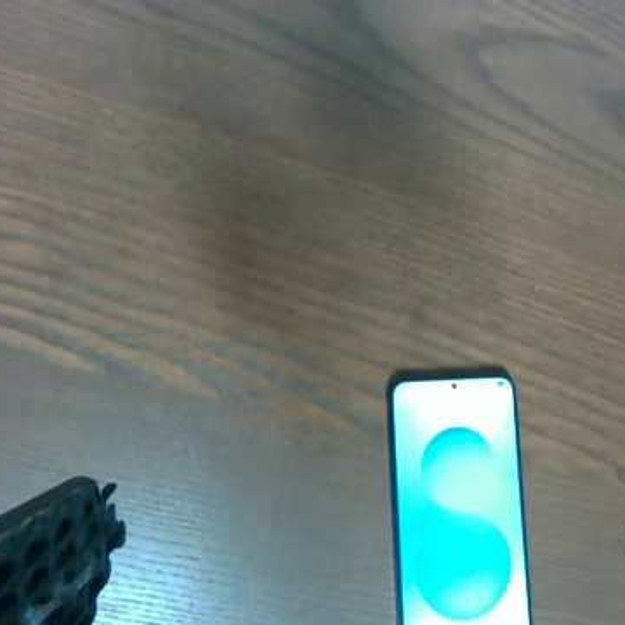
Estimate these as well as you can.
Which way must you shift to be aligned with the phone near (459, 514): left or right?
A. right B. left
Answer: A
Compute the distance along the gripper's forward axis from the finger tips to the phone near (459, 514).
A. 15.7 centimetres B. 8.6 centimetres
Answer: A
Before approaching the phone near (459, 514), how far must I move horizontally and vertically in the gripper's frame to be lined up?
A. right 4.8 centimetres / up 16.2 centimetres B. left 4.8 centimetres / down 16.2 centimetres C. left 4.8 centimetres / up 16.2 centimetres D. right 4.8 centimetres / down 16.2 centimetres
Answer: D
